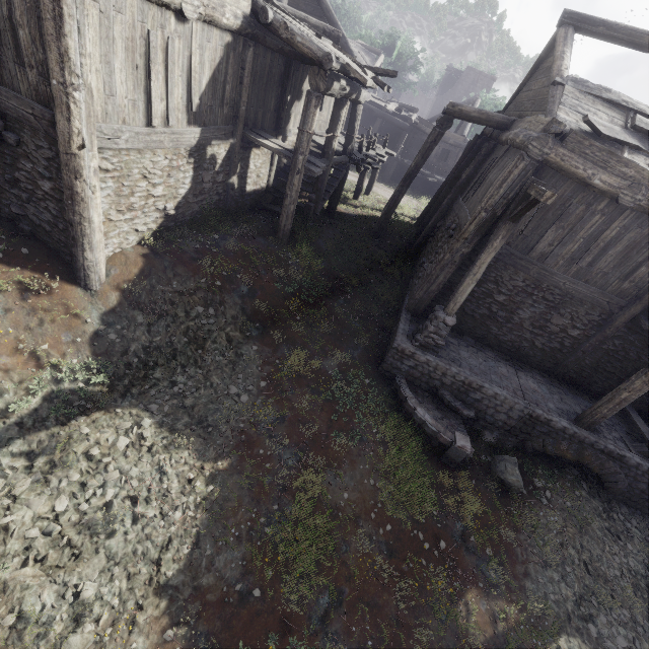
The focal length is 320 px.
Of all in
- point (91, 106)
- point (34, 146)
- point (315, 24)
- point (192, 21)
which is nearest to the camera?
point (91, 106)

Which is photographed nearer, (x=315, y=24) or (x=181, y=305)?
(x=181, y=305)

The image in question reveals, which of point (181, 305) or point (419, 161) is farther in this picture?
point (419, 161)

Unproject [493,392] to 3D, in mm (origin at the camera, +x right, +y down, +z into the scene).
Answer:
(4557, 1847, 8758)

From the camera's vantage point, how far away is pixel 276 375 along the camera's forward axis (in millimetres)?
8414

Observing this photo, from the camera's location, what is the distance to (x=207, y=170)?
918 centimetres

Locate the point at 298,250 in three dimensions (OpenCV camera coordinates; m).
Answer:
(-0.87, -2.49, 10.98)

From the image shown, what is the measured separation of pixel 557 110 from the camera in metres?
8.13

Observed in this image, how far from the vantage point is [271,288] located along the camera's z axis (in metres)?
9.84

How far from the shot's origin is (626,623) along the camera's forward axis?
707cm

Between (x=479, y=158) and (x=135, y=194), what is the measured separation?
11676mm

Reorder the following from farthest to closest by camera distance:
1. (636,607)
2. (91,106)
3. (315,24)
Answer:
(315,24), (636,607), (91,106)

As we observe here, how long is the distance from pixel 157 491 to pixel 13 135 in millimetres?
7013

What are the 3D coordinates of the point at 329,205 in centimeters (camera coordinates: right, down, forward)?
(20, -529, 1441)

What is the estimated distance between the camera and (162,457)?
21.0 feet

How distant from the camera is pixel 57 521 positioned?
5285 mm

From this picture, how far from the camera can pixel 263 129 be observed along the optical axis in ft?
35.2

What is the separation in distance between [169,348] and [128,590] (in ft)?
15.0

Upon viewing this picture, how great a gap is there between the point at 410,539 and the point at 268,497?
3147mm

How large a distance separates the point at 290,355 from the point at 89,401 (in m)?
4.62

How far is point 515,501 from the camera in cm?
820

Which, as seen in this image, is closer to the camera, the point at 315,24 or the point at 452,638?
the point at 452,638

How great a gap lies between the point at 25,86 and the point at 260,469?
317 inches
